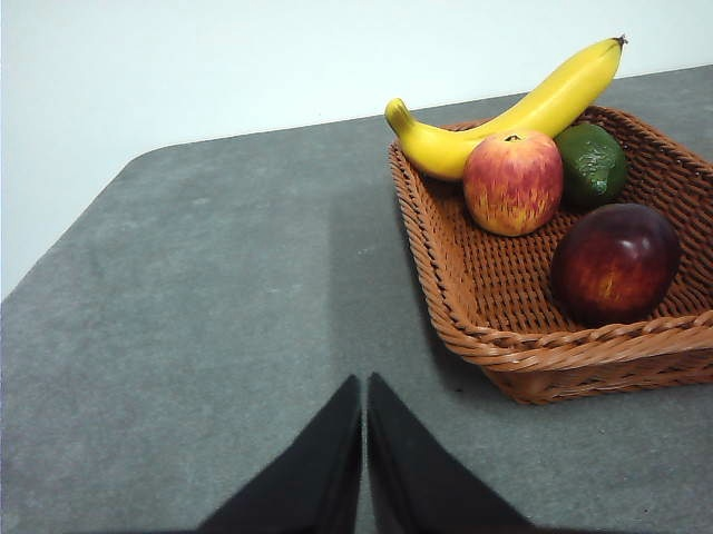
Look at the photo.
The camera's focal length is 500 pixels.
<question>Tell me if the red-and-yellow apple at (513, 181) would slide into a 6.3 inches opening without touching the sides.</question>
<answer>yes</answer>
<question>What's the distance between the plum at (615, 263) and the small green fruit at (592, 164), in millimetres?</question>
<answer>133 millimetres</answer>
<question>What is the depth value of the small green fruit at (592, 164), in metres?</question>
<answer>0.362 metres</answer>
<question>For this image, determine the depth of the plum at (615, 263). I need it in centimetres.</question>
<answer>25.6 centimetres</answer>
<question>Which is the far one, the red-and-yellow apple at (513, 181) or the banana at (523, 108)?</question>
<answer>the banana</answer>
